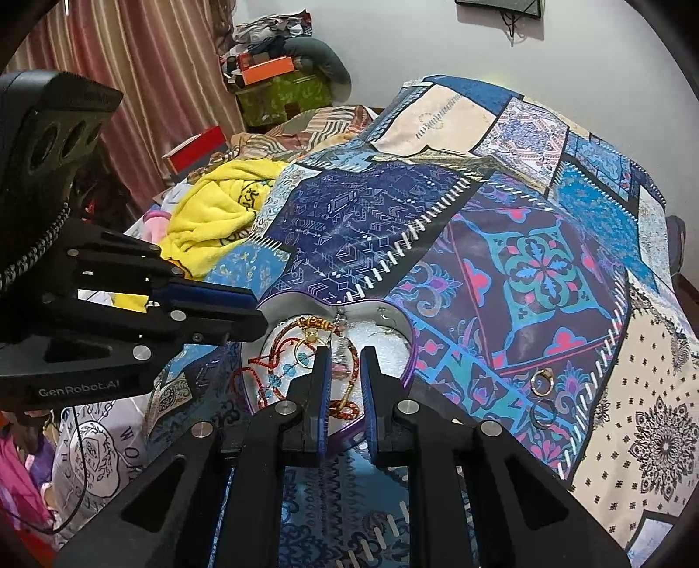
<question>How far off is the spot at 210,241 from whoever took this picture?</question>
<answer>About 15.9 inches</answer>
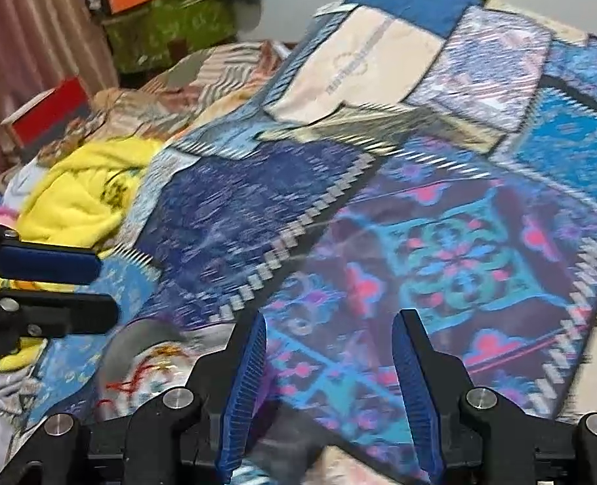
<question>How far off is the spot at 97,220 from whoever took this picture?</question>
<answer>About 19.1 inches</answer>
